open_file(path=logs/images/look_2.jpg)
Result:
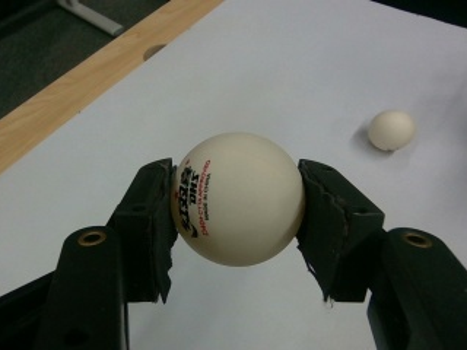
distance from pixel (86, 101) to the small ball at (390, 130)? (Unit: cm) 35.2
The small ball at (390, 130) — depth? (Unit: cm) 30.7
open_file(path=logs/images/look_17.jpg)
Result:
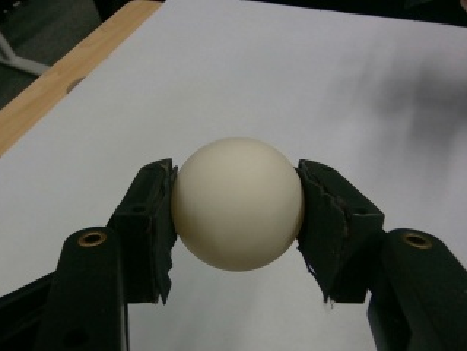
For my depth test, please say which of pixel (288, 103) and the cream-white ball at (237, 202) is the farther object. pixel (288, 103)
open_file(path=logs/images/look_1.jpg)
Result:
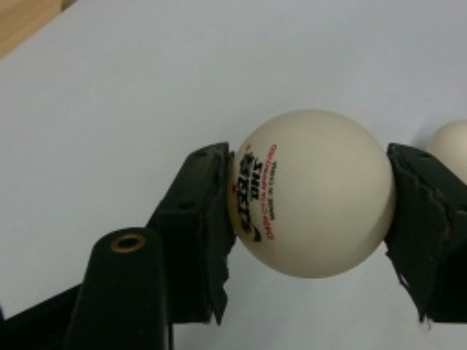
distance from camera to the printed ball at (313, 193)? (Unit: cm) 7.0
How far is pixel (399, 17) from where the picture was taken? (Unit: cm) 28.3
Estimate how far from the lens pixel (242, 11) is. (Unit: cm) 29.7
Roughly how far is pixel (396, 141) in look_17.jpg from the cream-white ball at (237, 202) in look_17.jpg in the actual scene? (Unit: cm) 29.4
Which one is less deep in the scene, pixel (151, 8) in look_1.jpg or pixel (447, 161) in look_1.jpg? pixel (447, 161) in look_1.jpg
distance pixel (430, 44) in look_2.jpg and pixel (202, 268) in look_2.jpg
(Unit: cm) 40.7
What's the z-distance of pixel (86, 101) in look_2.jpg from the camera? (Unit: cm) 39.7
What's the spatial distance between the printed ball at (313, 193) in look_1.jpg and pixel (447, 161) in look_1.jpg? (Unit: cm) 16.4
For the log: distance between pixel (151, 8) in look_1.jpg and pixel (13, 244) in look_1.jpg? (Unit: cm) 19.1
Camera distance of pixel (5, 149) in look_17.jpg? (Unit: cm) 36.8
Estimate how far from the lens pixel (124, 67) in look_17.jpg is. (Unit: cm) 42.1
